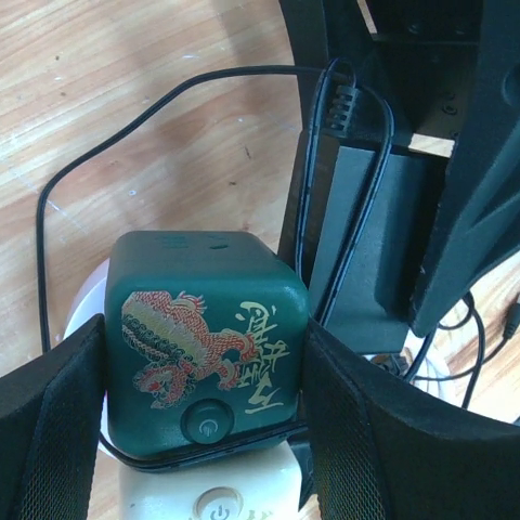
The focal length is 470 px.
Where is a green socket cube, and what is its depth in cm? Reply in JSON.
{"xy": [206, 297], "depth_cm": 12.5}
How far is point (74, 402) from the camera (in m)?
0.095
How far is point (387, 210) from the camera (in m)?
0.151
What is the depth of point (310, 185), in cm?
15.2
